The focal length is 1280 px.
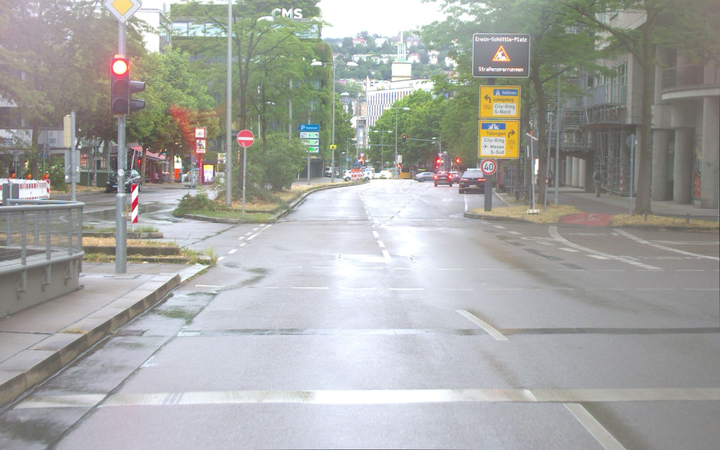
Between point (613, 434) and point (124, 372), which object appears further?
point (124, 372)

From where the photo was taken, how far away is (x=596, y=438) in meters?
7.65

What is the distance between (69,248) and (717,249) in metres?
18.4

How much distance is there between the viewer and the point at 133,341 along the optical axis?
1252 cm

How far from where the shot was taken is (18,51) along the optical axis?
5745 centimetres

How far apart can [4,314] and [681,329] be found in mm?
6875

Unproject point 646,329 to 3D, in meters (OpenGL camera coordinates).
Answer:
(3.01, -1.12, -13.41)

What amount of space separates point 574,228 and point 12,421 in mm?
31173

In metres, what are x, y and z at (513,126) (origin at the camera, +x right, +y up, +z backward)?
(5.78, 3.43, -47.42)

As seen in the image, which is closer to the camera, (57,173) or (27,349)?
(27,349)

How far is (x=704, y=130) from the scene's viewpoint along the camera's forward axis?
5843 cm

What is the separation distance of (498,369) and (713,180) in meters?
48.2

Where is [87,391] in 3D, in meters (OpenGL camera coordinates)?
(-2.02, -1.27, -9.60)

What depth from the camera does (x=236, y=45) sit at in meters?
57.3

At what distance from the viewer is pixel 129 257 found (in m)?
18.9

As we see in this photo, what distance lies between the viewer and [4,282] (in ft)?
40.4

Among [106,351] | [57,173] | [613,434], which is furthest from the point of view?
[57,173]

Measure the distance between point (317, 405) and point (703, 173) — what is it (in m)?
52.5

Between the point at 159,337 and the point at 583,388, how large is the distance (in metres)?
4.92

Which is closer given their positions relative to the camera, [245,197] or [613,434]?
[613,434]

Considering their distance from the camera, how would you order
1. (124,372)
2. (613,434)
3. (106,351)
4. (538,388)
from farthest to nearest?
(106,351) → (124,372) → (538,388) → (613,434)

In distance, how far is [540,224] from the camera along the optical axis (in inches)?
1589

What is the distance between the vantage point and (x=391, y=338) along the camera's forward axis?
12.6 meters
